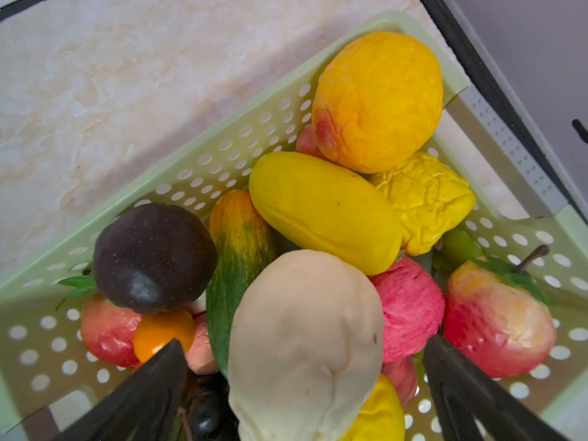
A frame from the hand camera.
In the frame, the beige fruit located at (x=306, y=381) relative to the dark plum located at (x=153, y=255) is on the right.
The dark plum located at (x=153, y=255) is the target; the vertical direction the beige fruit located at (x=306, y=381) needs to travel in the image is up.
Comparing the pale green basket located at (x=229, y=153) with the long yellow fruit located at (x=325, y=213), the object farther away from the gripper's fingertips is the pale green basket.
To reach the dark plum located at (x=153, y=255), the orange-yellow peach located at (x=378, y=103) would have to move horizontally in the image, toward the left.
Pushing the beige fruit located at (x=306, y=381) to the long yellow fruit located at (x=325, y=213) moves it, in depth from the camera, farther
